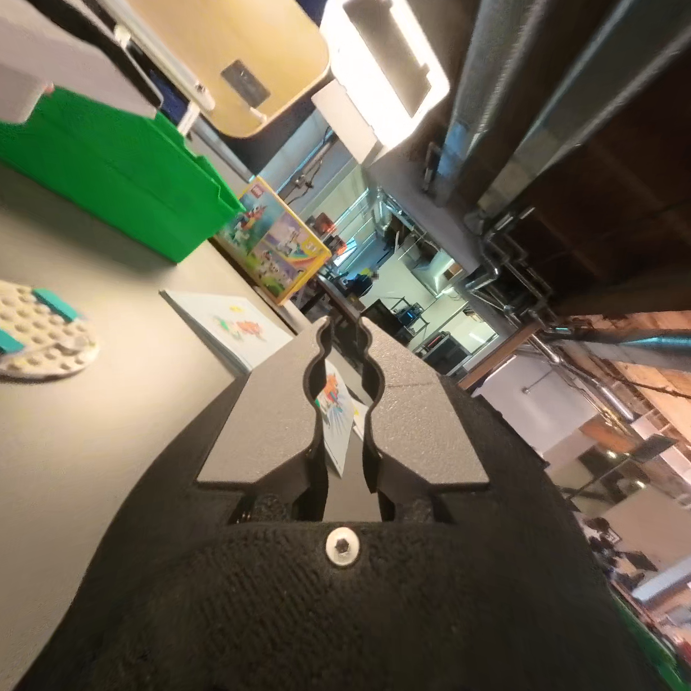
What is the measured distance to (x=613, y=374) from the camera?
475.1 cm

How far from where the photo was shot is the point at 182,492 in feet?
0.205

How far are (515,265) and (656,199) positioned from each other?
2285 millimetres

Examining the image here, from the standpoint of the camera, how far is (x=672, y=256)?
2939mm

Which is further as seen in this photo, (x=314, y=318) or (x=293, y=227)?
(x=314, y=318)

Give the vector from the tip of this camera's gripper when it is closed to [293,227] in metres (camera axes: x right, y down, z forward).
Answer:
(-0.096, -0.204, 0.381)

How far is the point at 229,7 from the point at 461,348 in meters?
2.021

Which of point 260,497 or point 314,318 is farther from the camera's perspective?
point 314,318

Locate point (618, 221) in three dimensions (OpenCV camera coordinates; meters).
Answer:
(2.881, -1.310, 3.055)

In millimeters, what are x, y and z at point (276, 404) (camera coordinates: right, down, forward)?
(-20, 17, 85)

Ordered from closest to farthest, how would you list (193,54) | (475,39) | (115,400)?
(115,400) → (193,54) → (475,39)

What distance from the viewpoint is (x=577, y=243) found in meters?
3.480

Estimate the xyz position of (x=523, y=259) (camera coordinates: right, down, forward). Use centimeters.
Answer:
(278.1, -134.4, 452.2)

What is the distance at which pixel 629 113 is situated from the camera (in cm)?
222.2

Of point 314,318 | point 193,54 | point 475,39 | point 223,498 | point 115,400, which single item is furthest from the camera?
point 314,318

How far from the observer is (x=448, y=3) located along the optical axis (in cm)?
251.4

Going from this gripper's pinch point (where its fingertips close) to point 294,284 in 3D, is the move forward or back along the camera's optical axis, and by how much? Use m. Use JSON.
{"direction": "forward", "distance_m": 0.394}

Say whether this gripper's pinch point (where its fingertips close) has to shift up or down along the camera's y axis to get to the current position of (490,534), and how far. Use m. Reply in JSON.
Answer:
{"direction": "down", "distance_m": 0.049}

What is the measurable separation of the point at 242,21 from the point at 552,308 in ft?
17.478

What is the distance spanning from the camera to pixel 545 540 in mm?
54

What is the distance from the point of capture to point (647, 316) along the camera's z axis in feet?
11.355

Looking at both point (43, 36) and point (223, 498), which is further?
point (43, 36)

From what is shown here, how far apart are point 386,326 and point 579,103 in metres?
2.319

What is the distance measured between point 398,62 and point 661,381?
5843 millimetres

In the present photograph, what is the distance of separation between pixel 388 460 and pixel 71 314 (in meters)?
0.192

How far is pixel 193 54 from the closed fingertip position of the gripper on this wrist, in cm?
56.4

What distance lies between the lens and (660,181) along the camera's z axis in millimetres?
2342
